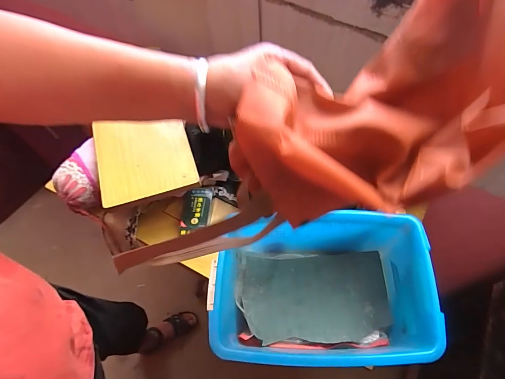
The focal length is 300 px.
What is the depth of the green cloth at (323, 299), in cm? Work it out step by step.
Edge pixels: (236, 299), (389, 300)
Actual size ≈ 28.0 cm
Size in pixels = √((389 − 236)² + (300 − 299)²) = 153 px
Distance = focal length × actual size / size in pixels = 300 × 28.0 / 153 = 54.9 cm
